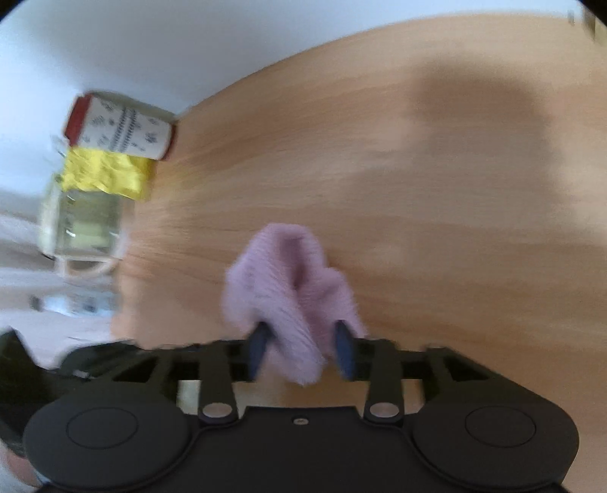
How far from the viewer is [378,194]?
0.604 feet

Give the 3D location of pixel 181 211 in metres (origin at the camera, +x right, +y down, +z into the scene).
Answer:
(-0.159, -0.068, 0.350)

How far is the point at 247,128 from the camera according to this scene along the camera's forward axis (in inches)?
10.93

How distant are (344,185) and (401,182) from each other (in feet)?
0.145

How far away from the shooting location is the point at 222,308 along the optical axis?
0.276 metres

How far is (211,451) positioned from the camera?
0.043 meters

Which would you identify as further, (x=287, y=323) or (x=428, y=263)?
(x=428, y=263)

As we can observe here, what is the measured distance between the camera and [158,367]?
0.237ft

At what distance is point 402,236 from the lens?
0.563ft

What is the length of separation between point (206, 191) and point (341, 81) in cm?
19.6

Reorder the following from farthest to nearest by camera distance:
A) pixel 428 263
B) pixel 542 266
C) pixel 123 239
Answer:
pixel 123 239 → pixel 428 263 → pixel 542 266

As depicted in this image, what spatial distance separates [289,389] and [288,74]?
0.297 metres

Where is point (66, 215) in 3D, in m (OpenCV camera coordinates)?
(-0.436, -0.088, 0.389)

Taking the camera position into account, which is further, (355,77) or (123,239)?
(123,239)

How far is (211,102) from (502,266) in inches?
15.28

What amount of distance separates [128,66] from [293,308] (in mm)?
384

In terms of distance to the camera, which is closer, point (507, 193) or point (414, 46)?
point (507, 193)

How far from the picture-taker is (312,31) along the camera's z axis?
0.219m

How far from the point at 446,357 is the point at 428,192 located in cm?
11.8

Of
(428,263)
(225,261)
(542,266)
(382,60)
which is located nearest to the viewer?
(542,266)

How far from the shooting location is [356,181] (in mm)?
195

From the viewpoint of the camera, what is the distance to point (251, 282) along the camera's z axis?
0.430 ft

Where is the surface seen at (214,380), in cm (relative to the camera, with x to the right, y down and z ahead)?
(-2.3, 3.1, 6.8)
